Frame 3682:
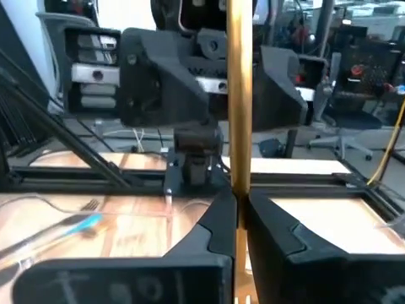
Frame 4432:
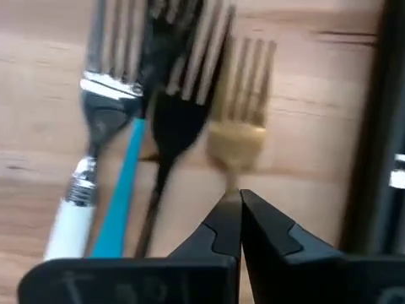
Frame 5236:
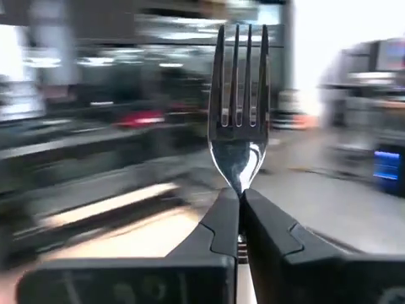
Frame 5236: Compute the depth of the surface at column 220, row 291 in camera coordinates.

36 millimetres

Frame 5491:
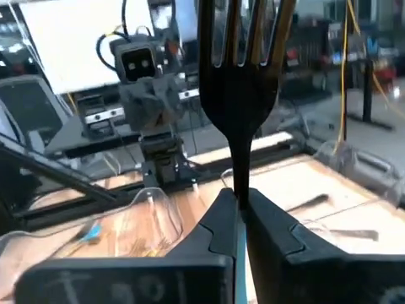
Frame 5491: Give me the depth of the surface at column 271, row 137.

840 millimetres

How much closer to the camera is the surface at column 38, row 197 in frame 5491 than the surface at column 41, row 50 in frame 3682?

2158 millimetres

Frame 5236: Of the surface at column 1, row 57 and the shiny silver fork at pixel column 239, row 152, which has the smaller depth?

The shiny silver fork at pixel column 239, row 152

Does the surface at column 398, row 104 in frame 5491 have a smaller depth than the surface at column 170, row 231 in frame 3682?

No

